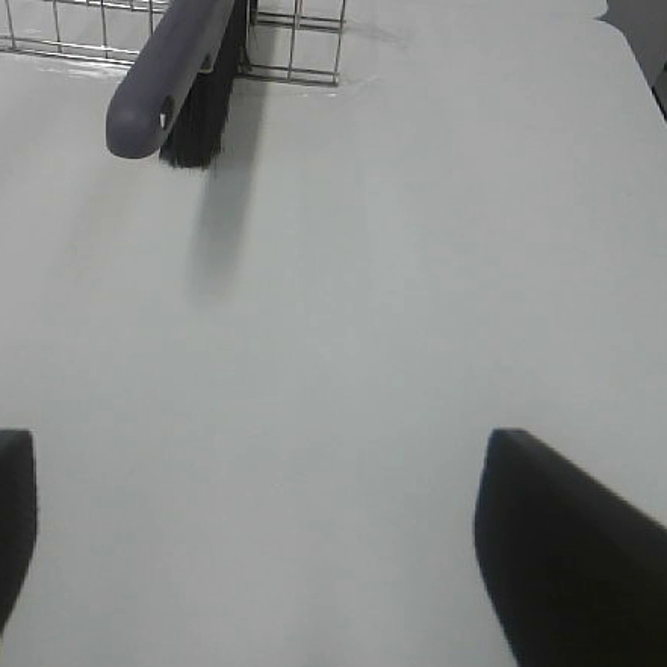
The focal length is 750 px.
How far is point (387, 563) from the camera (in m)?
0.350
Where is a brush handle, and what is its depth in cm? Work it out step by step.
Position in the image: (183, 46)
Edge pixels: (151, 34), (206, 67)
Size in the image = √((206 - 151)² + (67 - 34)²) = 64 px
Actual size ≈ 3.7 cm
Distance = focal length · actual size / size in the image = 750 · 3.7 / 64 = 43.4 cm
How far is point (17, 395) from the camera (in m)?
0.396
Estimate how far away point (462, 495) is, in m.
0.375
